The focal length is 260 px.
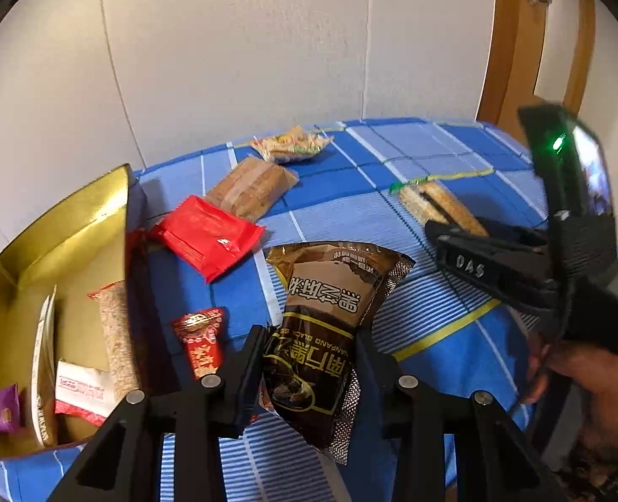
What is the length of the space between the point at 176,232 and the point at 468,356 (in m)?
0.243

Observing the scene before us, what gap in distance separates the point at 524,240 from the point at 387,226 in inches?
4.81

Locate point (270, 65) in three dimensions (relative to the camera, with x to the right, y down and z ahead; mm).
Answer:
(-57, -277, 311)

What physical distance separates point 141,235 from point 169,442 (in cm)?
16.7

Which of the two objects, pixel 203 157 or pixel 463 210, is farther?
pixel 203 157

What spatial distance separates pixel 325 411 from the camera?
90mm

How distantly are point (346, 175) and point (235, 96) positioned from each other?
0.221 meters

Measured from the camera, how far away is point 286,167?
0.286 m

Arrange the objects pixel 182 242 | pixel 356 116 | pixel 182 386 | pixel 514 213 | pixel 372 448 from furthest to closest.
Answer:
pixel 356 116
pixel 514 213
pixel 182 242
pixel 182 386
pixel 372 448

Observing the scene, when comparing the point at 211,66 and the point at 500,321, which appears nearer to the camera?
the point at 500,321

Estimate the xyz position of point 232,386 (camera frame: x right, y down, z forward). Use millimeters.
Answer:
(-25, 44, 73)

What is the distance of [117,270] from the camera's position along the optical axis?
0.639ft

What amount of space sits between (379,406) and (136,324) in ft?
0.414

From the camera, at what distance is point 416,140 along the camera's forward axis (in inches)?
13.29

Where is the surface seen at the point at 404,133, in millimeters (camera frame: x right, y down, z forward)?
(146, -183, 352)

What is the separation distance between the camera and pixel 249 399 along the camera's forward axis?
0.247ft

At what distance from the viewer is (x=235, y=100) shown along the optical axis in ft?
1.095

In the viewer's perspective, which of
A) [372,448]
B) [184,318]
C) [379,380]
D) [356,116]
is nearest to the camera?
[379,380]

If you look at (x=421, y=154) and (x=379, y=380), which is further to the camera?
(x=421, y=154)

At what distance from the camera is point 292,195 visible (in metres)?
0.251

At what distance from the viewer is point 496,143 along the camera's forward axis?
1.214ft

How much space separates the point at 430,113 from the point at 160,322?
59.2 cm

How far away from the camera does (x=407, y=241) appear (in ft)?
0.677
